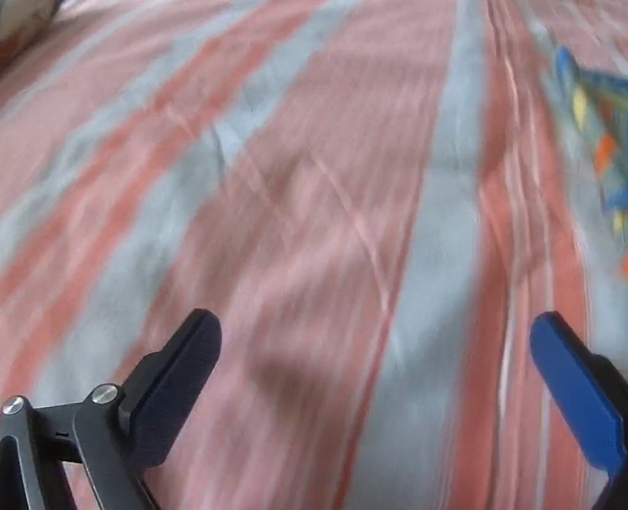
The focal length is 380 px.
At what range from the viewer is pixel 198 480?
9.4 centimetres

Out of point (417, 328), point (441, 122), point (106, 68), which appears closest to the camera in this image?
point (417, 328)

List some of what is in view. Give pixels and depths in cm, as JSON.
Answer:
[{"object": "bed", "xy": [268, 144], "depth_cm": 16.9}]

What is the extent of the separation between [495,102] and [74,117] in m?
0.256

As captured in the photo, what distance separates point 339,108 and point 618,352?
0.174m

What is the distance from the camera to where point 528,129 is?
0.180 m

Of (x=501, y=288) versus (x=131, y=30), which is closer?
(x=501, y=288)

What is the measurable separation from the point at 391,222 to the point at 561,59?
0.666ft

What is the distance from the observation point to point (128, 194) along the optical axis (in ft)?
0.500

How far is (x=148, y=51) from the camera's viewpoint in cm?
22.4

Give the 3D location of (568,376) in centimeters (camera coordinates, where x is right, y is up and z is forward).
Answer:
(6.0, -3.2, 7.3)

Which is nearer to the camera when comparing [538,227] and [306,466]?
[306,466]

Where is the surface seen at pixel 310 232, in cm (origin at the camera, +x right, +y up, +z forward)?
(-0.1, 0.8, 14.2)

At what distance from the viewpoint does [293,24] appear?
0.791 feet

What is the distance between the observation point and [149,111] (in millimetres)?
185

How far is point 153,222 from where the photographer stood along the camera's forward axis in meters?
0.144

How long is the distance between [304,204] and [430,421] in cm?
9.3

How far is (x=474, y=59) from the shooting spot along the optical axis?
0.718ft
